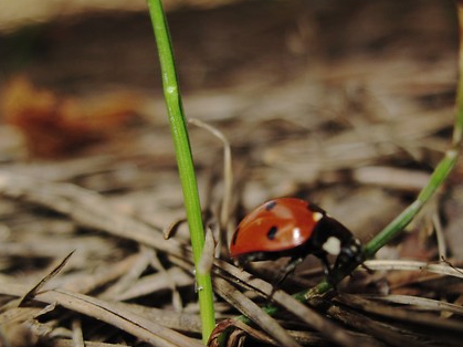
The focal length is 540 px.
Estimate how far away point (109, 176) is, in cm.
4.9
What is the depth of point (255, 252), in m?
0.03
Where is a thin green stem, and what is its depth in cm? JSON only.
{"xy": [440, 167], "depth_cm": 2.9}
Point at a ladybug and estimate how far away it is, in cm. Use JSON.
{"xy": [296, 238], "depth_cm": 3.1}
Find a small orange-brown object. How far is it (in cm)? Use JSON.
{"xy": [63, 117], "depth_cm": 5.1}
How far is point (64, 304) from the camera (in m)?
0.03
